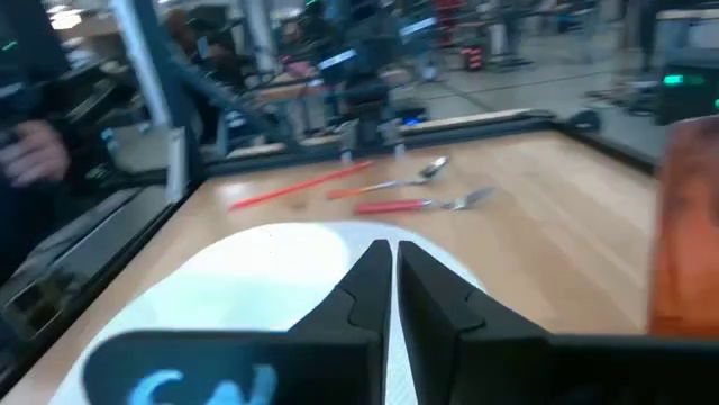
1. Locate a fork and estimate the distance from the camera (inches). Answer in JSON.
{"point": [421, 203], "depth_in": 20}
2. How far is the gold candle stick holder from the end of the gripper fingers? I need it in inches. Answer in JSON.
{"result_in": null}
